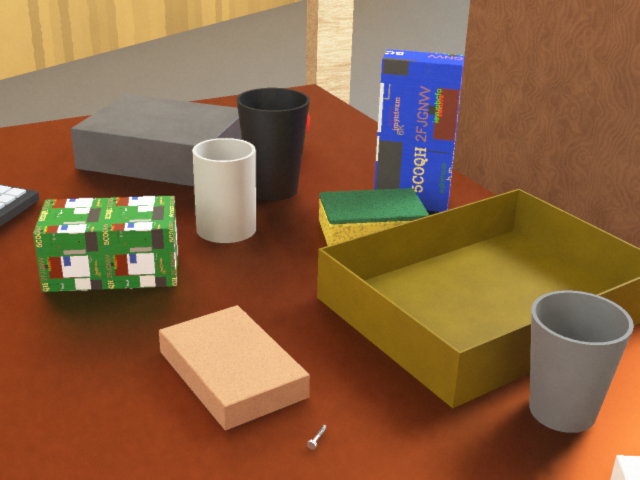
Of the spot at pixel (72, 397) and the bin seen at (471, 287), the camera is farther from the bin seen at (471, 287).
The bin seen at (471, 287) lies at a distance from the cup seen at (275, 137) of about 282 mm.
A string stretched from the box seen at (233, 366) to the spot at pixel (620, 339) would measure 291 mm.
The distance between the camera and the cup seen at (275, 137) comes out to 950 mm.
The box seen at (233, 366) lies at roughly 672 mm from the camera.
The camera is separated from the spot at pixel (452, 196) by 1019 mm.
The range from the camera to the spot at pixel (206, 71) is 3685 mm.
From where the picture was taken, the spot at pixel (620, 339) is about 604 mm away.
